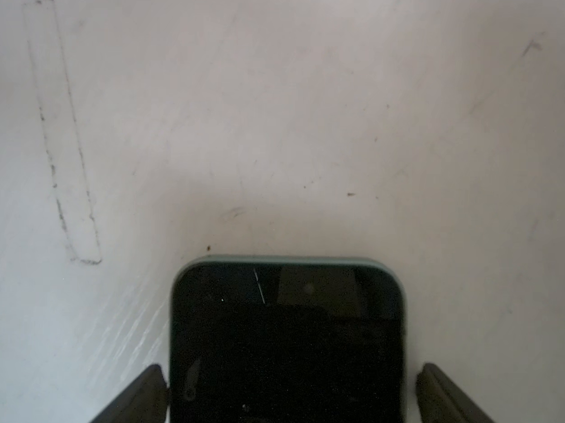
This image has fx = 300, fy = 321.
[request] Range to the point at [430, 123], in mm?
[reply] Somewhere near 98 mm.
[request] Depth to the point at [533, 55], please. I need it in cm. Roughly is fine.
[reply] About 10 cm from the camera.
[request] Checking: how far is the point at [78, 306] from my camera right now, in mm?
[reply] 104 mm, roughly.
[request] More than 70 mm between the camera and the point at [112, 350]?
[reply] Yes.
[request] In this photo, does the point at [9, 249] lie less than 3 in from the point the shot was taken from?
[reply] No.
